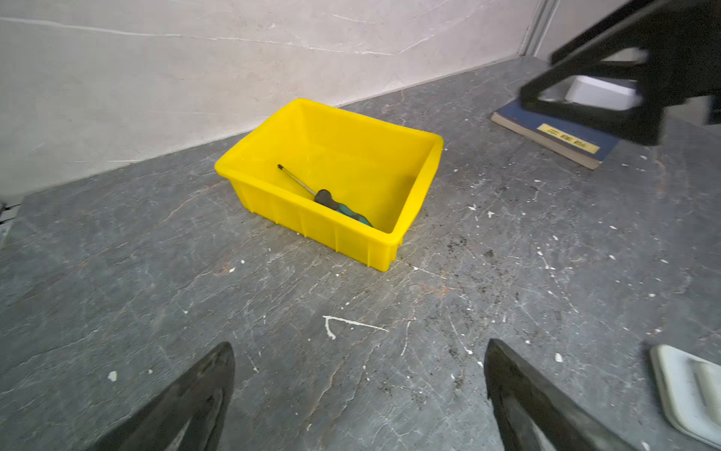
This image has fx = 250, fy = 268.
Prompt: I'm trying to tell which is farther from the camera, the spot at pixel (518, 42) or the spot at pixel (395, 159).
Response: That's the spot at pixel (518, 42).

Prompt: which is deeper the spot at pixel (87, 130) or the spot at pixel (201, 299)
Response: That's the spot at pixel (87, 130).

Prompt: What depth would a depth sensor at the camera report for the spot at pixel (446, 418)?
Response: Depth: 0.218 metres.

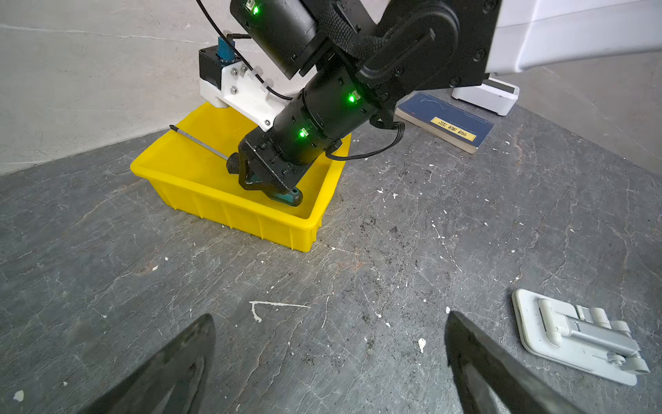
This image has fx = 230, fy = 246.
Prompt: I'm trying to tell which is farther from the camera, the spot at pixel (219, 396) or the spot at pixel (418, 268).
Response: That's the spot at pixel (418, 268).

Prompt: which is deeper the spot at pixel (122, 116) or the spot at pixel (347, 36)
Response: That's the spot at pixel (122, 116).

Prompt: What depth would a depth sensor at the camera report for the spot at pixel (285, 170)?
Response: Depth: 0.252 metres.

